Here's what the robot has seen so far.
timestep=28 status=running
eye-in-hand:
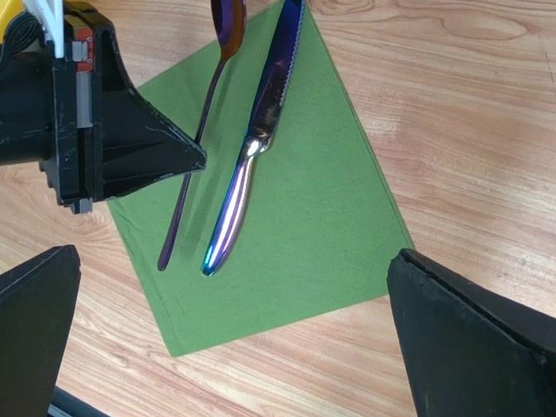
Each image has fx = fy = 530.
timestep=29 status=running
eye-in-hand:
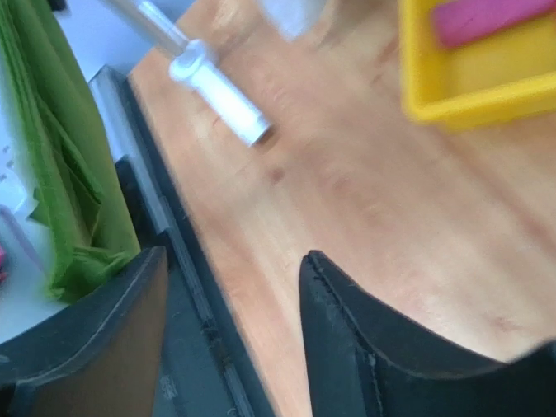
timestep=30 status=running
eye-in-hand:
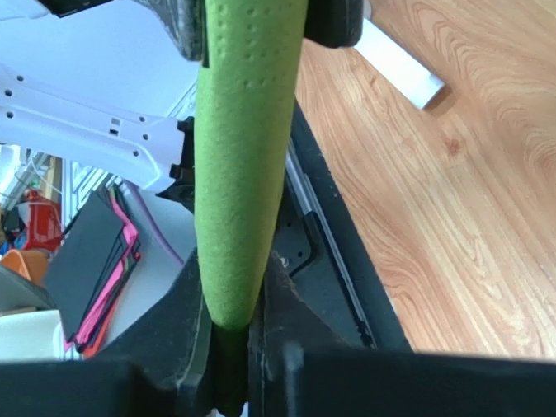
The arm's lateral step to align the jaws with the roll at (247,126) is 0.3 centimeters right.
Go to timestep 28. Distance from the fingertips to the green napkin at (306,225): 21.1 centimeters.
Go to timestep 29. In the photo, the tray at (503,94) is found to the right of the gripper.
